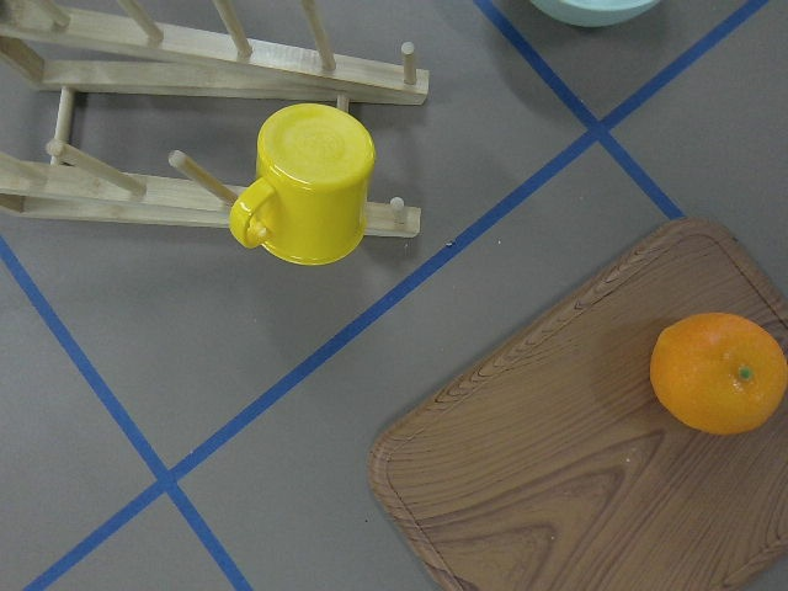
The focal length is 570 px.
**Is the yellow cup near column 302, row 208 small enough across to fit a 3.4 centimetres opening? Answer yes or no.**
no

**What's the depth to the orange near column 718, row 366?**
33 centimetres

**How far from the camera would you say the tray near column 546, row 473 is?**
38 centimetres

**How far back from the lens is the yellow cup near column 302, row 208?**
32 centimetres

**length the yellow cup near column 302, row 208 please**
10 centimetres

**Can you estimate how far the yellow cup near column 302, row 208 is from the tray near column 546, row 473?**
23 centimetres

